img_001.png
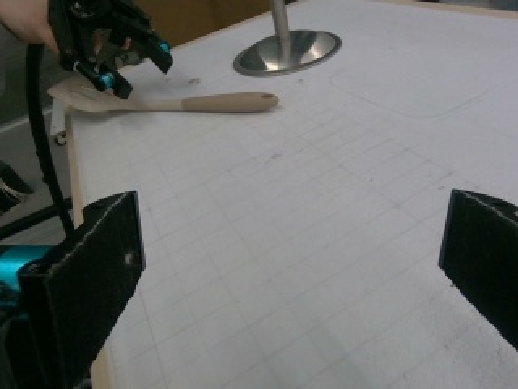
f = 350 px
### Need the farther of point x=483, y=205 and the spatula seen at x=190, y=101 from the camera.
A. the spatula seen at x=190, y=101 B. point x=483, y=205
A

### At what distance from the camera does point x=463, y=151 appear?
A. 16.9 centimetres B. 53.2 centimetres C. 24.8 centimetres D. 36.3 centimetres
C

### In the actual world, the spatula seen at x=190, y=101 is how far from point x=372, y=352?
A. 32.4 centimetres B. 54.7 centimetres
A

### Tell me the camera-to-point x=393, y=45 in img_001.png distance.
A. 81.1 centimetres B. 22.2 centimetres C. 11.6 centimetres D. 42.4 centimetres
D

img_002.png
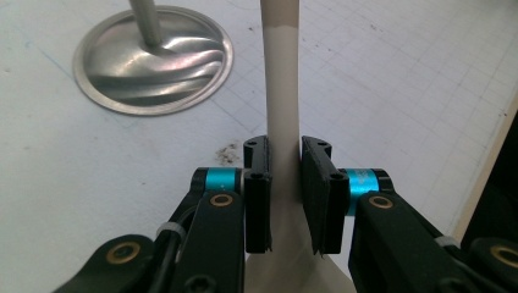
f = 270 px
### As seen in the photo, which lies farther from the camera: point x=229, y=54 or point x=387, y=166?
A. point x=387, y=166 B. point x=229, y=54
B

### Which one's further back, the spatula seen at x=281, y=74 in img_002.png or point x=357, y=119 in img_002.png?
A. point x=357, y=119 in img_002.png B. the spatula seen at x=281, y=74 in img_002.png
A

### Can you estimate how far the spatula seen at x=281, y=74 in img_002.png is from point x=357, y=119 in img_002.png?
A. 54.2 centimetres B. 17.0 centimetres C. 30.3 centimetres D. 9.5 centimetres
B

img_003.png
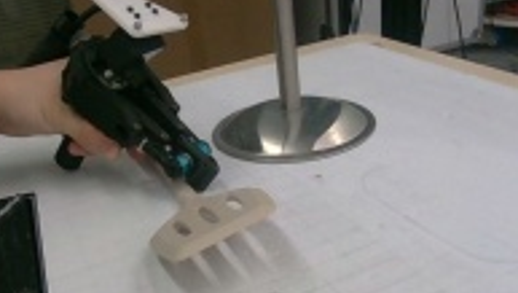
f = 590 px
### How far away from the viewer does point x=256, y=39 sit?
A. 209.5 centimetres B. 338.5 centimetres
A

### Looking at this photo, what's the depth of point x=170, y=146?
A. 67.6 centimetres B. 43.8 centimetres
B

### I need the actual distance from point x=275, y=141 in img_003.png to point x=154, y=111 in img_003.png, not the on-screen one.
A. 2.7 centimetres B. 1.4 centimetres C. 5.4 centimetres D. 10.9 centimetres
D

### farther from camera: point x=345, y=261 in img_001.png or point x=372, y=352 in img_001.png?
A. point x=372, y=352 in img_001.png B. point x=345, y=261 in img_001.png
B

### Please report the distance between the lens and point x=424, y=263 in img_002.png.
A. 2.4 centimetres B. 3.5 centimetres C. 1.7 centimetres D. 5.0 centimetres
D

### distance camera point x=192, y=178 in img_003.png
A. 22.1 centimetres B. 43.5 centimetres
B

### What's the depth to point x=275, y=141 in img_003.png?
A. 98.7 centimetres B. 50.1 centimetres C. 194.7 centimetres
B

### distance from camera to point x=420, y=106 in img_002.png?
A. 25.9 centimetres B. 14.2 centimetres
A

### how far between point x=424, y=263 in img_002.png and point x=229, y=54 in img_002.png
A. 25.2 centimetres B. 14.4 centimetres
A

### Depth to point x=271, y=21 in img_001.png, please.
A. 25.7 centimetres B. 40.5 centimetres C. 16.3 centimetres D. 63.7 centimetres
D

